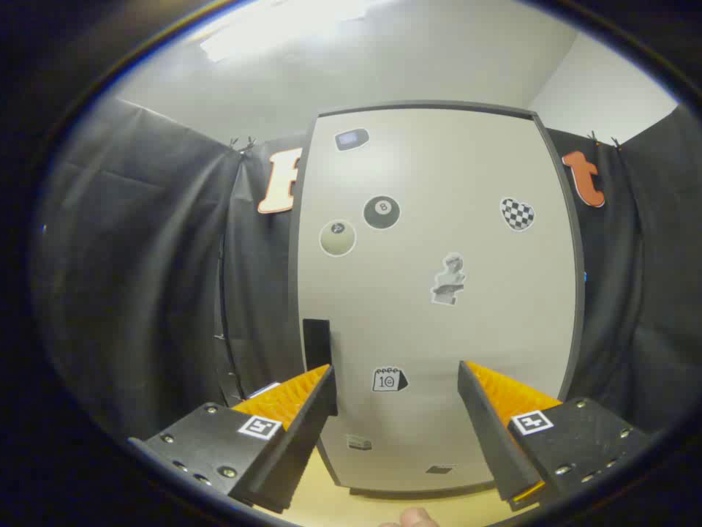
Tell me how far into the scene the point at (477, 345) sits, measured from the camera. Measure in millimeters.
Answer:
about 197 mm
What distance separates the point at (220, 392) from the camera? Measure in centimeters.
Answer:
about 77.5 cm
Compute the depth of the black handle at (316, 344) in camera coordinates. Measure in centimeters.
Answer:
about 22.7 cm
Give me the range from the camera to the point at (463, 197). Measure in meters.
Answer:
about 0.216 m
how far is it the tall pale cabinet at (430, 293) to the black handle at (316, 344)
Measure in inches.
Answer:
about 5.0 in
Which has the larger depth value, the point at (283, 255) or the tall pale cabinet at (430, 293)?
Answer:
the point at (283, 255)
